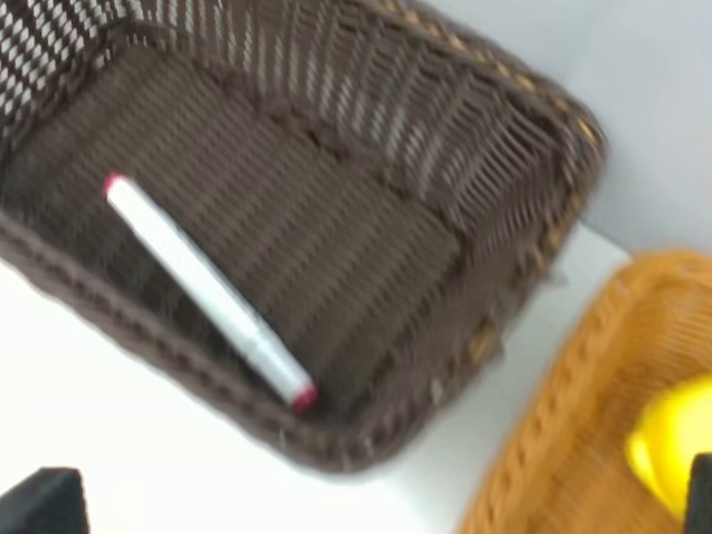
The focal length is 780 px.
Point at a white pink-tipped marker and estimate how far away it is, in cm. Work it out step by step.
Position in the image: (208, 290)
Opposite edges: (109, 176), (311, 404)
Apparent size = sqrt((311 - 109)^2 + (404 - 176)^2) = 305 px
Real size: about 16.4 cm
Depth = focal length * real size / apparent size = 780 * 16.4 / 305 = 41.9 cm
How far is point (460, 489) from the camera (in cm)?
38.0
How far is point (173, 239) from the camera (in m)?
0.40
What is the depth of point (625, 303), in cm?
34.2
